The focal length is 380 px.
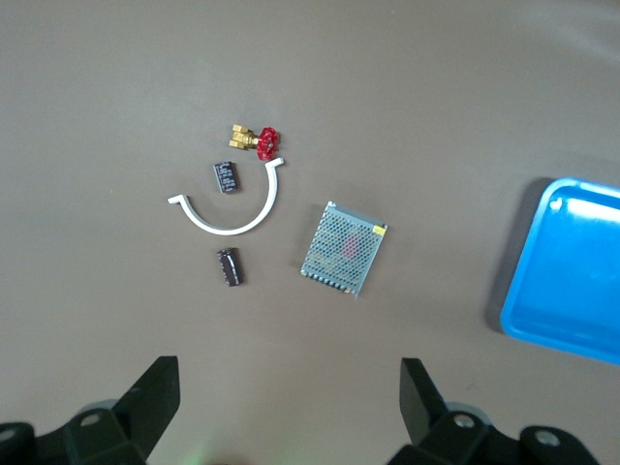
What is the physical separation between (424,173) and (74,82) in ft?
1.951

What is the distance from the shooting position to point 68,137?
2.064 ft

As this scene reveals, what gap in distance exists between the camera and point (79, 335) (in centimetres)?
68.2

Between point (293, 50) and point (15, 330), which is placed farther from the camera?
point (15, 330)

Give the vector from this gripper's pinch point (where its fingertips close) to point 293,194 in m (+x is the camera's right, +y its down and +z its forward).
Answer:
(-0.023, -0.132, 0.455)

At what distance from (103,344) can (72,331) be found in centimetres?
6.2

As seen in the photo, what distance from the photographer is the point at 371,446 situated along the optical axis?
0.675 m

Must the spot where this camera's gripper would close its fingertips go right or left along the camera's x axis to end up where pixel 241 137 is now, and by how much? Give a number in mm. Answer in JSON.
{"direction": "left", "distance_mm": 102}

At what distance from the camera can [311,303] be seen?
644mm

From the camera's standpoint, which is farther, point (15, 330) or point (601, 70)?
point (15, 330)

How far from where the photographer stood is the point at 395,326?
64.0 cm

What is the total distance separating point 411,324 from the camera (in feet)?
2.091

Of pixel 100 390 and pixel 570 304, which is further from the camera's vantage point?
pixel 100 390

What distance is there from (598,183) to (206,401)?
29.74 inches

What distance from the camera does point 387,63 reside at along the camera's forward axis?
22.81 inches

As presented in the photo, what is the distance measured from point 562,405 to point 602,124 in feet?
1.537

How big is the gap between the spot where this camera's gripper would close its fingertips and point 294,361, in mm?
522

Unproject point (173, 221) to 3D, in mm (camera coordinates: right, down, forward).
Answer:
(-237, -26, 639)

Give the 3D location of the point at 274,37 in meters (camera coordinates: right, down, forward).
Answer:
(-0.060, -0.312, 0.584)

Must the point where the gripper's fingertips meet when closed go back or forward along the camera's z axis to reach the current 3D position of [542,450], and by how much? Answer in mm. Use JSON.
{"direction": "back", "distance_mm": 74}

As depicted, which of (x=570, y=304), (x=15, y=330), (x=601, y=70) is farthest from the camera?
(x=15, y=330)

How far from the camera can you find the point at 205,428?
0.693 metres

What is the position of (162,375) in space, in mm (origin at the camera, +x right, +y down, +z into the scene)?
(-54, 50, 134)

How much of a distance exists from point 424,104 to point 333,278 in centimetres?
30.9

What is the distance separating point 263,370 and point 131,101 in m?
0.511

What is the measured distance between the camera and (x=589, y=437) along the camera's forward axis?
64.6 cm

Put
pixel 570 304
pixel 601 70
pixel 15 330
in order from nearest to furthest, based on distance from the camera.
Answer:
1. pixel 601 70
2. pixel 570 304
3. pixel 15 330
